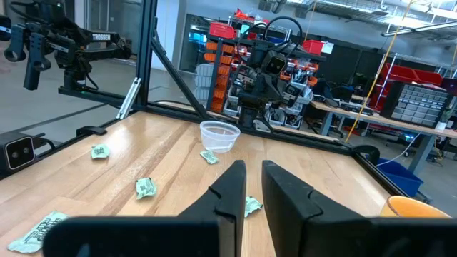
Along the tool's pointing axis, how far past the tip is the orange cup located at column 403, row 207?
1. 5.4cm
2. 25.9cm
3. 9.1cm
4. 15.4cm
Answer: 4. 15.4cm
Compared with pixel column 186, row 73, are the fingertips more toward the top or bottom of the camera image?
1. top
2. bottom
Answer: 2. bottom
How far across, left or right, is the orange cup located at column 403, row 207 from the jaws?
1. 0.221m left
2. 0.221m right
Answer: 2. 0.221m right
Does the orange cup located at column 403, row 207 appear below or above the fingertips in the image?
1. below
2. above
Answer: 1. below
